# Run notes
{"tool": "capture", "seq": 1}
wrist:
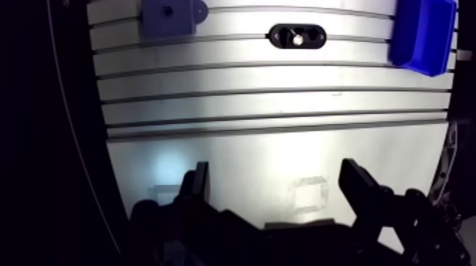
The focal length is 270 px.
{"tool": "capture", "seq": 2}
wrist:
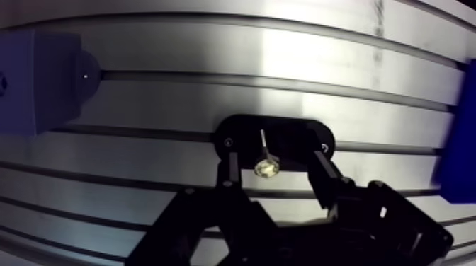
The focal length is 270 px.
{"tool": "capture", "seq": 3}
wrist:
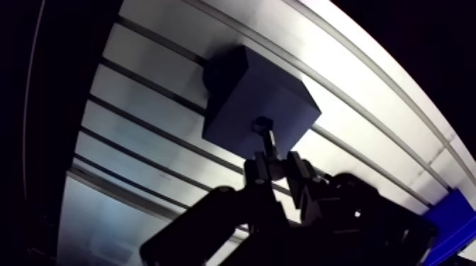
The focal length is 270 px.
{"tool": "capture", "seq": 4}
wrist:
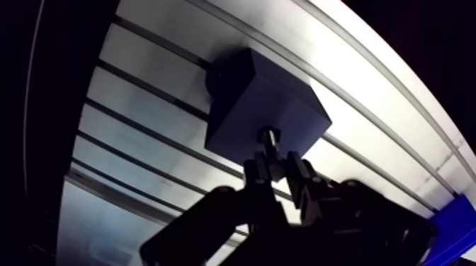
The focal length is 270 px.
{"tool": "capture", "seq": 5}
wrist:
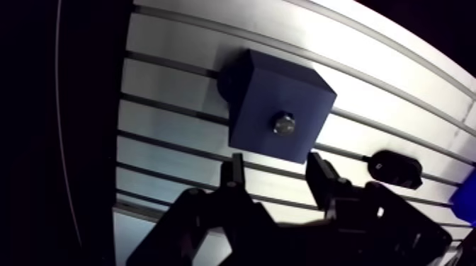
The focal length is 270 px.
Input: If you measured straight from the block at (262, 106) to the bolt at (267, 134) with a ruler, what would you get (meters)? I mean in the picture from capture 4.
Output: Roughly 0.022 m in a straight line.
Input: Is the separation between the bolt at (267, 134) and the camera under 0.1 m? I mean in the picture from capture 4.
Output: no
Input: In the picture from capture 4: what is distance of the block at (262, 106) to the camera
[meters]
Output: Maybe 0.196 m.
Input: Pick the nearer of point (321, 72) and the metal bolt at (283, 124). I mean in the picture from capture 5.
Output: The metal bolt at (283, 124).
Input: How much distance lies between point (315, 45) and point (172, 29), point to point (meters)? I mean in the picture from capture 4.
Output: Best guess: 0.133 m.
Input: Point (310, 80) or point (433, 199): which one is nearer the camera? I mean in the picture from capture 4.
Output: That's point (310, 80).
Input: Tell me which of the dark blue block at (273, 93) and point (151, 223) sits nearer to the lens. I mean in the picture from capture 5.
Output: The dark blue block at (273, 93) is closer to the camera.
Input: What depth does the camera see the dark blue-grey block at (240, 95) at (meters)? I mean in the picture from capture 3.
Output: Depth: 0.211 m.
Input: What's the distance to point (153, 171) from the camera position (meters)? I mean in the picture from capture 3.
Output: It's about 0.347 m away.
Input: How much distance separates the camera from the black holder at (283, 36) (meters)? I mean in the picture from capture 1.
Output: 0.437 m from the camera.
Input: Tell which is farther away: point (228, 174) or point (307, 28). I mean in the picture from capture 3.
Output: Point (228, 174) lies farther out.
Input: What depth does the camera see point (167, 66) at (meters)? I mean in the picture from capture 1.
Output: Roughly 0.467 m.
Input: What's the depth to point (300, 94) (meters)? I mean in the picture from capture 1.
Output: About 0.495 m.
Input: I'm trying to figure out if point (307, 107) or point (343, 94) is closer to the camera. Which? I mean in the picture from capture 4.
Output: Going with point (307, 107).
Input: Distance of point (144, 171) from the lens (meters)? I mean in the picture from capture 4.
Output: 0.328 m.
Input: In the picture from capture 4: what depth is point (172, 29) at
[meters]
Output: Its depth is about 0.231 m.
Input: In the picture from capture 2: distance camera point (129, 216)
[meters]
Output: 0.252 m from the camera.
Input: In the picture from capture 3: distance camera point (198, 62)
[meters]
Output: It's about 0.272 m away.
